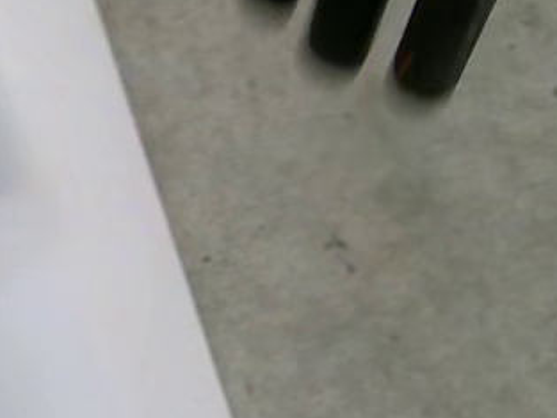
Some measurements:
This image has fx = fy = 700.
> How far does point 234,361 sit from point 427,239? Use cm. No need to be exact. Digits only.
16
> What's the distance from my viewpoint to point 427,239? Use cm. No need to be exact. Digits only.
47
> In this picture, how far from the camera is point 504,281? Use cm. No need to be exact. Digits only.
47
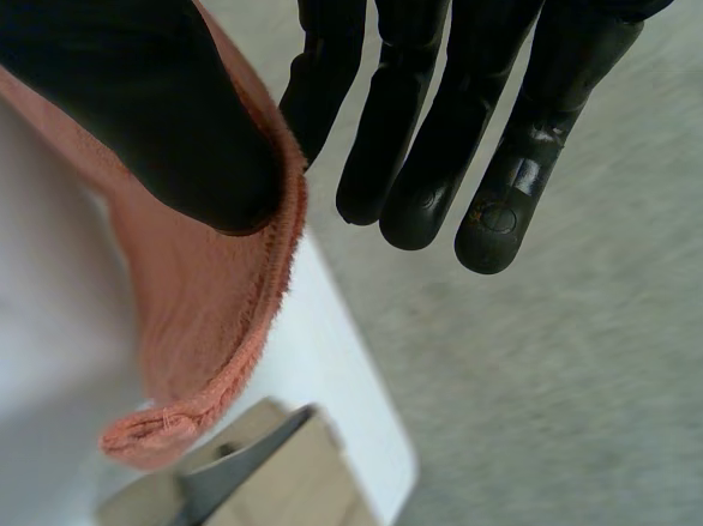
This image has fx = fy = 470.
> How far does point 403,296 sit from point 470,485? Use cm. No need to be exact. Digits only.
32
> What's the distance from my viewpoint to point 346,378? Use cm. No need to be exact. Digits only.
70
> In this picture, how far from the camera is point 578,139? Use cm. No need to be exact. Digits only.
62
